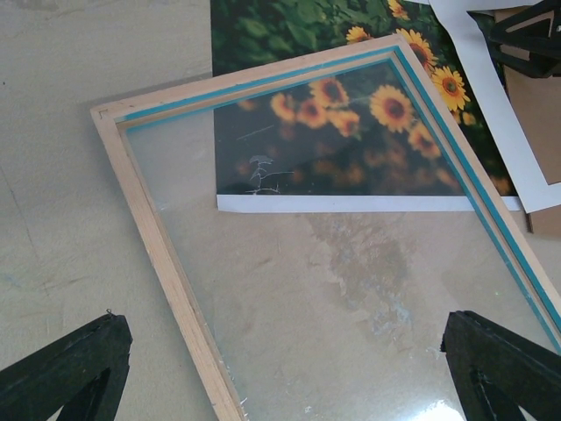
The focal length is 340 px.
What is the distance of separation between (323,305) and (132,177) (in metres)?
0.186

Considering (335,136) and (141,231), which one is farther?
(335,136)

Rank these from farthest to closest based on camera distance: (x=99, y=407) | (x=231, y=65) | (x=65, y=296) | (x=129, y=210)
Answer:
(x=231, y=65) > (x=129, y=210) > (x=65, y=296) > (x=99, y=407)

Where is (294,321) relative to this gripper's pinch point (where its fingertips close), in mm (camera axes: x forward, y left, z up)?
(186, -10, -56)

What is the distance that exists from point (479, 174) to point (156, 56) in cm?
34.4

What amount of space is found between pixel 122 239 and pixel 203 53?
0.634 ft

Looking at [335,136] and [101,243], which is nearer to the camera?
[101,243]

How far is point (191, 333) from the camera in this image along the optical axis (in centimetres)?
24.2

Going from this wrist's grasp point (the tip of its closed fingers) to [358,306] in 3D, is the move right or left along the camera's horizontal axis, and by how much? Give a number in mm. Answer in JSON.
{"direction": "right", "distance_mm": 65}

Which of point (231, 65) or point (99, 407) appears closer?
point (99, 407)

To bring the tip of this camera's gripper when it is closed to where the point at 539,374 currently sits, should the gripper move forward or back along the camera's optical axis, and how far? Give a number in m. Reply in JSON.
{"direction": "back", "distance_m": 0.035}

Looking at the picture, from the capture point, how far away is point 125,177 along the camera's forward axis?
26.1 centimetres

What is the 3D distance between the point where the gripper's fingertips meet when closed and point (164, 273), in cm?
17.6

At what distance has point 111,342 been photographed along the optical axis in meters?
0.086

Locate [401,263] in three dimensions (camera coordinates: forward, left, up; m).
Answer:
(0.322, -0.113, -0.049)

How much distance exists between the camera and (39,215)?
0.833 feet

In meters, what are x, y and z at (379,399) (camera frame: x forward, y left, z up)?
(0.281, -0.081, -0.155)

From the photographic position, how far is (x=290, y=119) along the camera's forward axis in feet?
1.101

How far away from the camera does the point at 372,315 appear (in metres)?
0.300

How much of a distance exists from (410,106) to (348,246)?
0.607 feet

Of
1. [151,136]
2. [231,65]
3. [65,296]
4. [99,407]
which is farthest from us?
[231,65]

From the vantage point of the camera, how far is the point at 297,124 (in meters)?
0.336

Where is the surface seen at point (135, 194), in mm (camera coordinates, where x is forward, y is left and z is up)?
(259, 111, 13)

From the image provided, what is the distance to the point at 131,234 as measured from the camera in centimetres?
26.7

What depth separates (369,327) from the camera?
0.972ft

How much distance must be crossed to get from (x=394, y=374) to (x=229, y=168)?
228mm

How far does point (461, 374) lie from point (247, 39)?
1.156 ft
